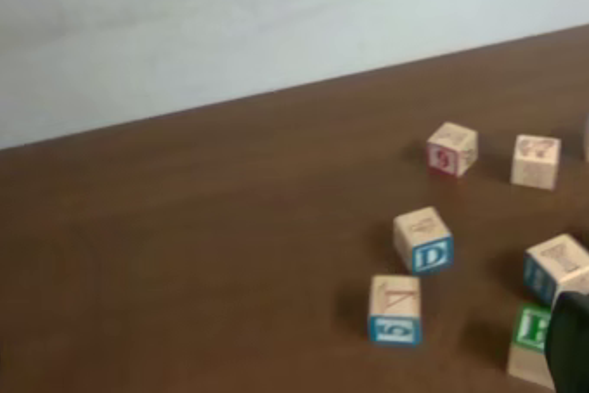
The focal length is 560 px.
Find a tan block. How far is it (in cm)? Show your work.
Position in the image: (537, 149)
Endpoints: (532, 185), (539, 137)
Size in pixels = sqrt((539 - 532)**2 + (185 - 137)**2) = 49 px
Actual size ~ 3.8 cm
Distance from the camera = focal length * actual size / size in pixels = 560 * 3.8 / 49 = 43.4 cm
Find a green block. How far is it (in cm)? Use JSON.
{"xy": [534, 322], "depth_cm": 32.3}
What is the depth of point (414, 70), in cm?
61.8
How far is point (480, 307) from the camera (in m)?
0.371
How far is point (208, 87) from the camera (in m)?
0.617
